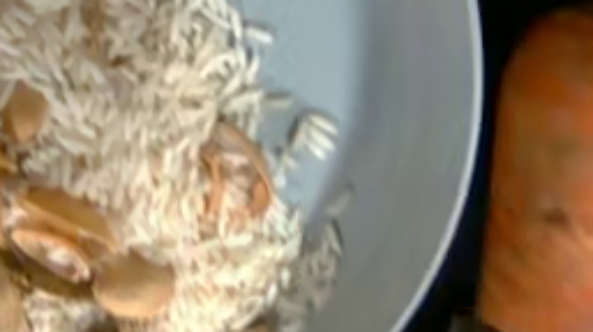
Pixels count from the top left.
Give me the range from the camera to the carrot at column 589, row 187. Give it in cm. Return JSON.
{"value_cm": 13.4}
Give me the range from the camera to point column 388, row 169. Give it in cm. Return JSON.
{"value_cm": 15.6}
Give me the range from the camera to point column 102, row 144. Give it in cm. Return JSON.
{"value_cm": 14.2}
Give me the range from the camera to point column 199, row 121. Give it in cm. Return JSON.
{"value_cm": 14.9}
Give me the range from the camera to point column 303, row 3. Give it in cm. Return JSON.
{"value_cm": 14.7}
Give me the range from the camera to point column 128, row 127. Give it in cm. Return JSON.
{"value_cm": 14.3}
